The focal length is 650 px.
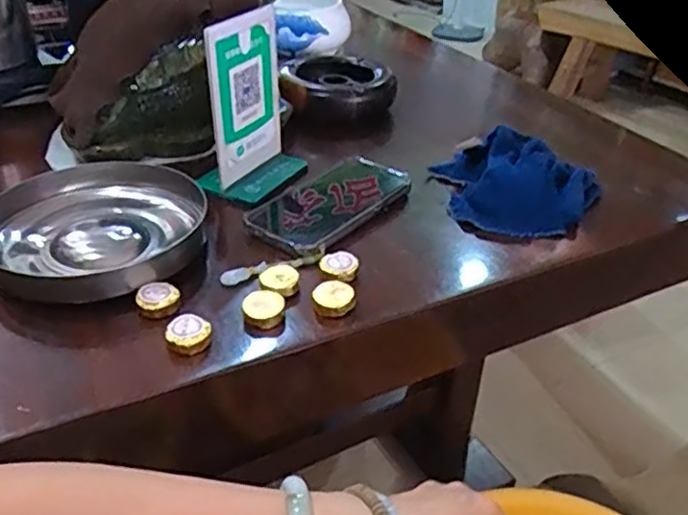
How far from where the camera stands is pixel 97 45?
69.0 centimetres

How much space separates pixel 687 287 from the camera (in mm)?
1768

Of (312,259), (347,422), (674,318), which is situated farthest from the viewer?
(674,318)

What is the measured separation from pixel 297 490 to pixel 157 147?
1.455ft

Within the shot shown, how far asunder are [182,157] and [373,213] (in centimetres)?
22.6

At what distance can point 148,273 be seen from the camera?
49.6cm

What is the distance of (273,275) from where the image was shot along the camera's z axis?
1.686 ft

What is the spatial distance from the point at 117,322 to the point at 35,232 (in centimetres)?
14.2

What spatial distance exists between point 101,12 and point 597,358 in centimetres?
123.5

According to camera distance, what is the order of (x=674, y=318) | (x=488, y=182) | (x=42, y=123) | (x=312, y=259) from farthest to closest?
1. (x=674, y=318)
2. (x=42, y=123)
3. (x=488, y=182)
4. (x=312, y=259)

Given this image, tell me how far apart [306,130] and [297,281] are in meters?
0.360

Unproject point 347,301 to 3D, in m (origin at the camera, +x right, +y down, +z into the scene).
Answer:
(0.003, 0.033, 0.496)

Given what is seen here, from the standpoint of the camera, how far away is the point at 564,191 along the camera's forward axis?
62.8cm

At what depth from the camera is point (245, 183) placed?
64.3 centimetres

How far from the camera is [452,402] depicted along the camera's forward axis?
1.207m

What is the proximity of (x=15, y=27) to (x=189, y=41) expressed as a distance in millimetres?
279

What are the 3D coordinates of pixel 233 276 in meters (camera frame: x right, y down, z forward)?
(-0.087, 0.015, 0.516)

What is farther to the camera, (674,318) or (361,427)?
(674,318)

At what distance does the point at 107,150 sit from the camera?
2.147 feet

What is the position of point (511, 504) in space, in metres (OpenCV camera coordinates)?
(0.158, 0.234, 0.617)

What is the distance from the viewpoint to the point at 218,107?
0.598 meters

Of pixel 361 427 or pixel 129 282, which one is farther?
pixel 361 427

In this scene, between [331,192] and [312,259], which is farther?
[331,192]
